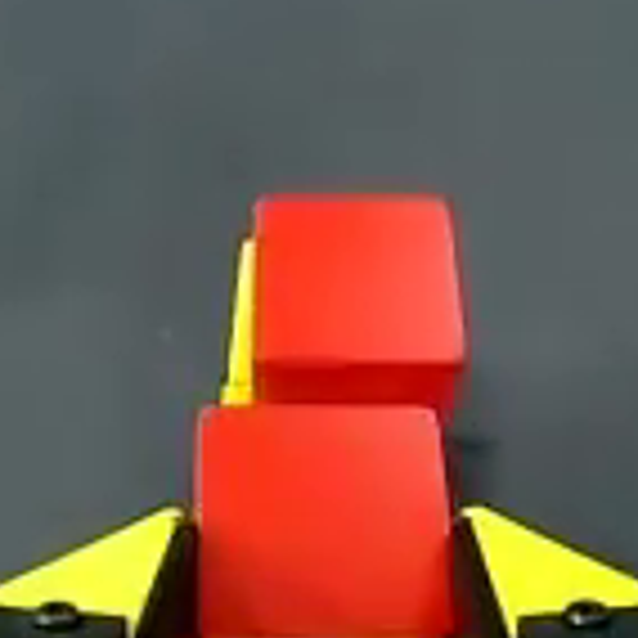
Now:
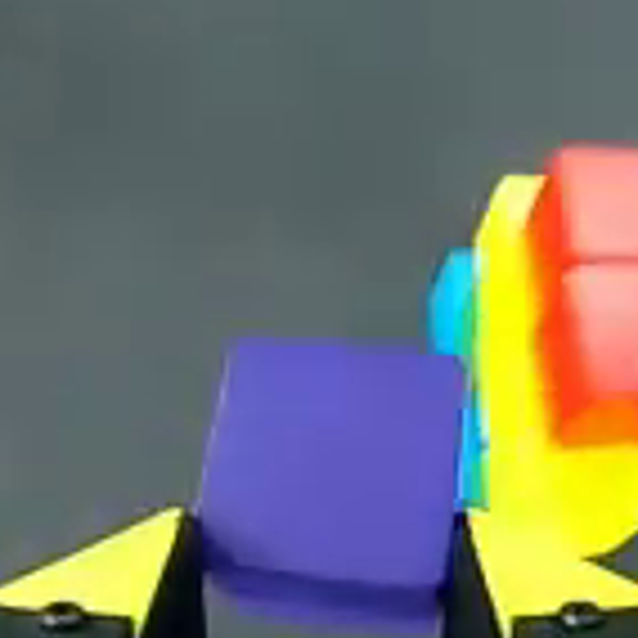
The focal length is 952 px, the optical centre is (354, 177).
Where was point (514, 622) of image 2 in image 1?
on the gripper
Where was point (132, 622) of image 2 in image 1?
on the gripper
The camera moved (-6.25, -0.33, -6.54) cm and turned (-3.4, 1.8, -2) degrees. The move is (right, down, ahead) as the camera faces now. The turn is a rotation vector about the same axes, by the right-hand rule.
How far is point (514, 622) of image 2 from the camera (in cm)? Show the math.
In image 1: it moves with the camera, so can't triangulate
Depth: about 7.7 cm
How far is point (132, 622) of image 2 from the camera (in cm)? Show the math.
In image 1: it moves with the camera, so can't triangulate
Depth: about 7.6 cm
